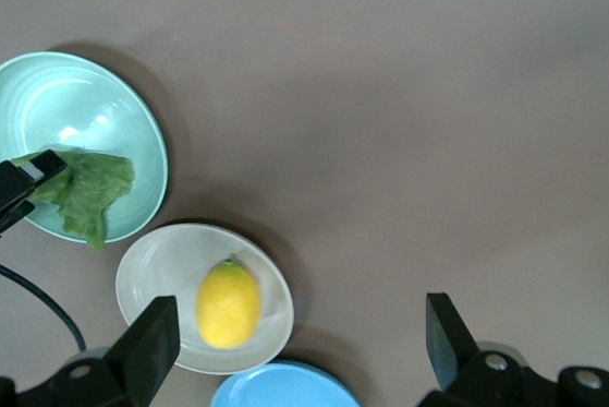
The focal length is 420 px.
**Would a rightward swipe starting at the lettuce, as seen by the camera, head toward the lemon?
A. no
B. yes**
B

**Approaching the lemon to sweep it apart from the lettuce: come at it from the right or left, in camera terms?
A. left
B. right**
A

